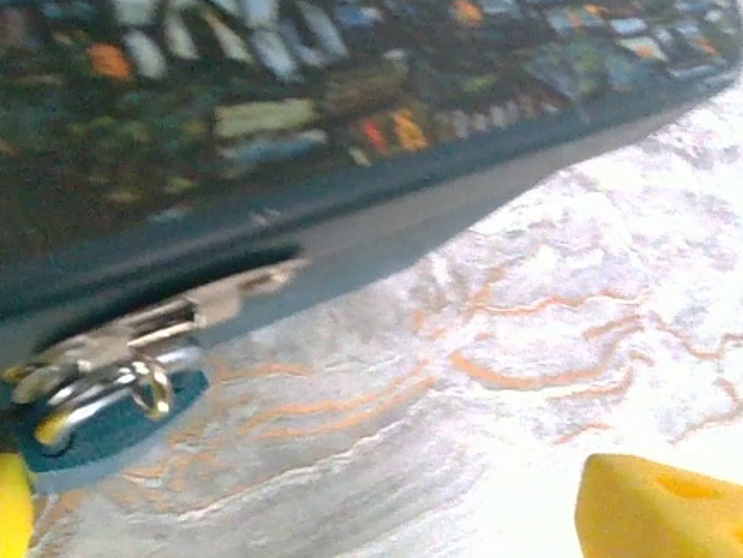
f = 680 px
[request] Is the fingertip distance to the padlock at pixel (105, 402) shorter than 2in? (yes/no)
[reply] yes
